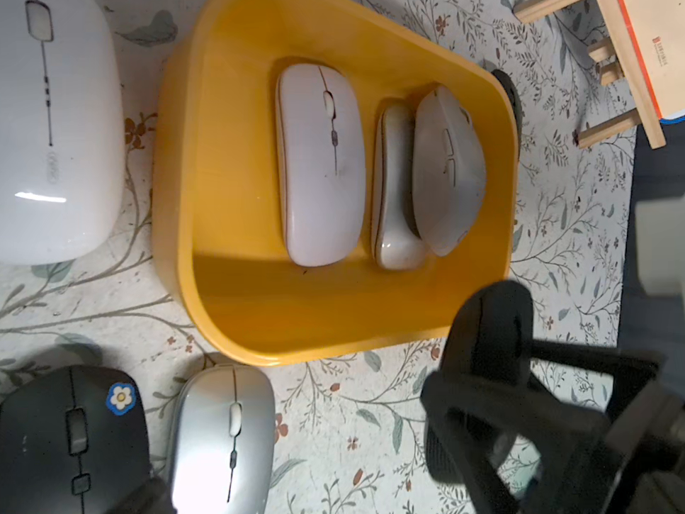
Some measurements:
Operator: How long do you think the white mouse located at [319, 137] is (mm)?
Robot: 108 millimeters
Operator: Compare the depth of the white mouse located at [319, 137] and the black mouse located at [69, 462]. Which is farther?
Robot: The white mouse
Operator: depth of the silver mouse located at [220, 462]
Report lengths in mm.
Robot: 237 millimeters
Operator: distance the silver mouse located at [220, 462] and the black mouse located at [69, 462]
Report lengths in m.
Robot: 0.068 meters
